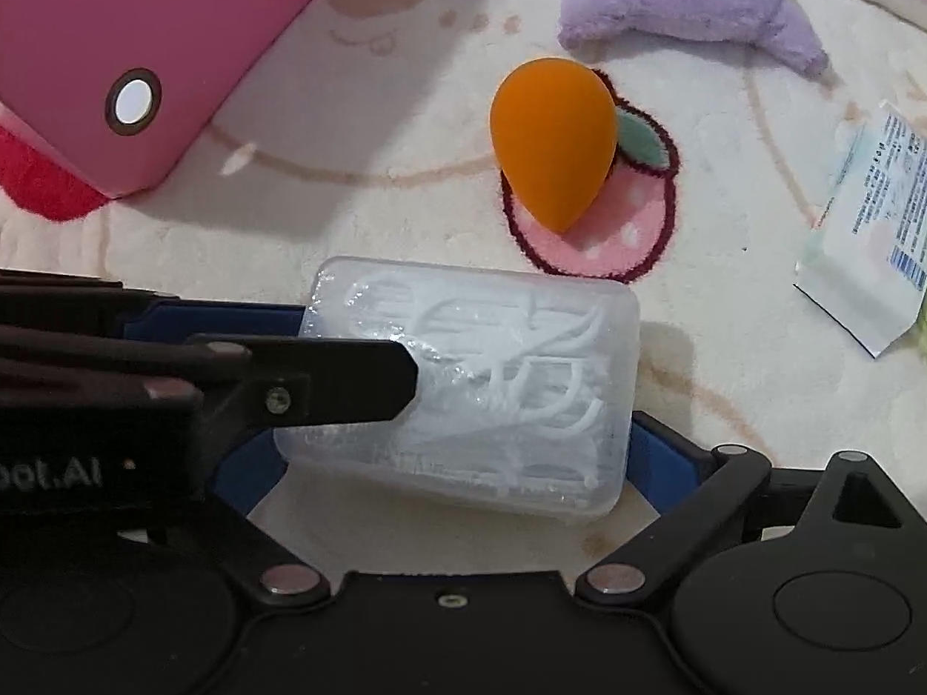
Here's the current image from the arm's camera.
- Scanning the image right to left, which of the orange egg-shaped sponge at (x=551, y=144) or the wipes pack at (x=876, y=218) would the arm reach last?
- The orange egg-shaped sponge.
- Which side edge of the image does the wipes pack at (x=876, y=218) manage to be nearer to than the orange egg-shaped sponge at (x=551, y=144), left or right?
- Right.
